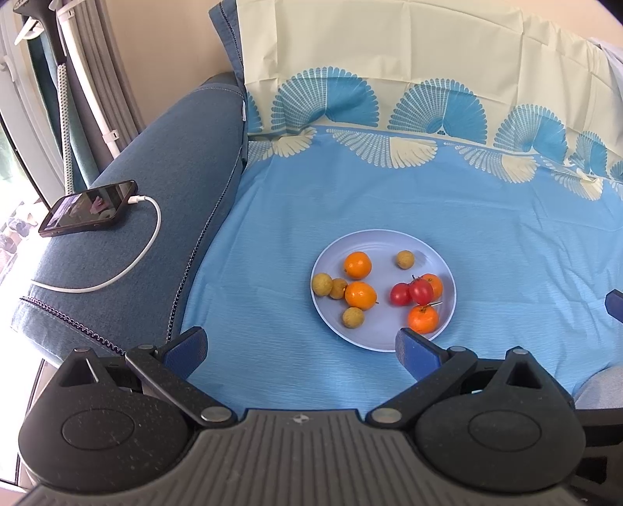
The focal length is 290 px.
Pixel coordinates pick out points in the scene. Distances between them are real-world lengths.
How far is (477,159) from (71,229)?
2.586ft

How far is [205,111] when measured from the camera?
0.519 m

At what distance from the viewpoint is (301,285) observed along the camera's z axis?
39.8cm

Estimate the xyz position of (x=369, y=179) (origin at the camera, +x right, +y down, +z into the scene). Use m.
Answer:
(0.129, -0.160, 0.547)

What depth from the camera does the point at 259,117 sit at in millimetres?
627

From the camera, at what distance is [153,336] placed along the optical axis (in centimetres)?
29.5

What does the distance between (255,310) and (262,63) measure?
54.8 centimetres

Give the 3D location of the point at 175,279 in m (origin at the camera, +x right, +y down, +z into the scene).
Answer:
(-0.170, 0.025, 0.360)

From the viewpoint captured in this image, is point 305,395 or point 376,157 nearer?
point 305,395

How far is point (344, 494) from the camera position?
3.7 centimetres

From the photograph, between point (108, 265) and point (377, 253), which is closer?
point (108, 265)

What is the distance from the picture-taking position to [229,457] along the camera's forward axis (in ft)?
0.149

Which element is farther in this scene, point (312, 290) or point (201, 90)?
point (201, 90)

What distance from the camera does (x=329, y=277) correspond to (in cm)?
36.6

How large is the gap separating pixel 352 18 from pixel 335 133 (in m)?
0.292

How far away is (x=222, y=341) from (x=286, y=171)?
14.76 inches

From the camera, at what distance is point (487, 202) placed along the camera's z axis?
48.9 centimetres
